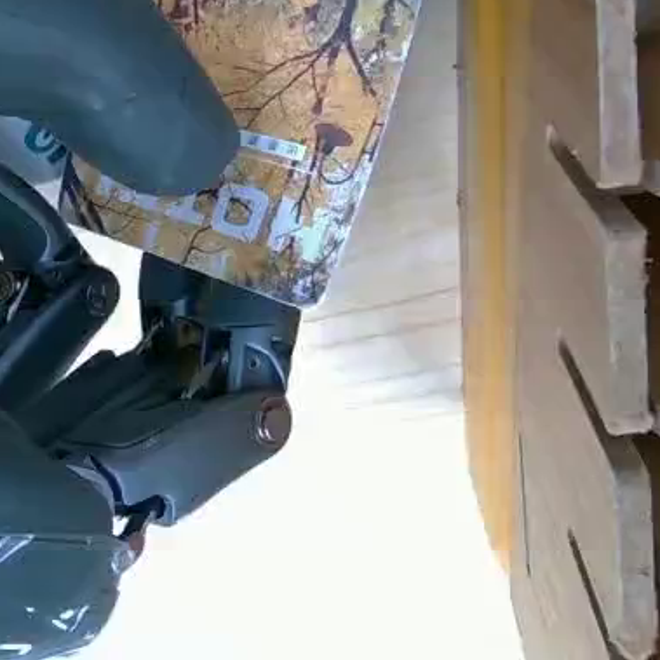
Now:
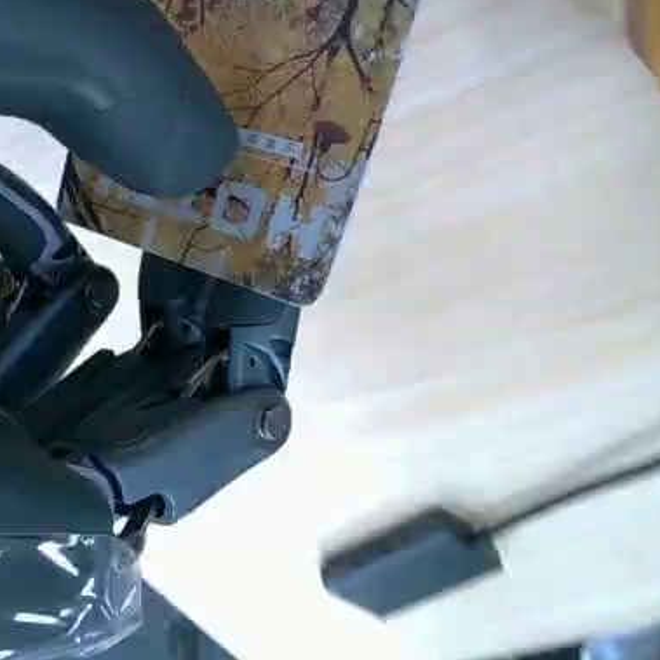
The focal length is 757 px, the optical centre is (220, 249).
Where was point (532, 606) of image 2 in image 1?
out of view
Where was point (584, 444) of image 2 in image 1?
out of view
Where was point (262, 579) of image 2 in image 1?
out of view
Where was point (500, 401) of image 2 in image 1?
out of view
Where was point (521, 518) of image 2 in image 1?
out of view
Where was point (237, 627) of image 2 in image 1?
out of view
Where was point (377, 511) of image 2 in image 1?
out of view
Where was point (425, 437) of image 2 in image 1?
out of view
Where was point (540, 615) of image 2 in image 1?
out of view
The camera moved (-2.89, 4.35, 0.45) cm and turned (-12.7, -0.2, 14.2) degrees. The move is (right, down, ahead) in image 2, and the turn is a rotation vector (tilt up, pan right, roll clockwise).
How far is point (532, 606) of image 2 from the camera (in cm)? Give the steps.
Match in image 1: out of view, so can't triangulate
Depth by eye ≈ 41.4 cm
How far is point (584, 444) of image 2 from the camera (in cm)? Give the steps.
Match in image 1: out of view, so can't triangulate
Depth by eye ≈ 32.1 cm
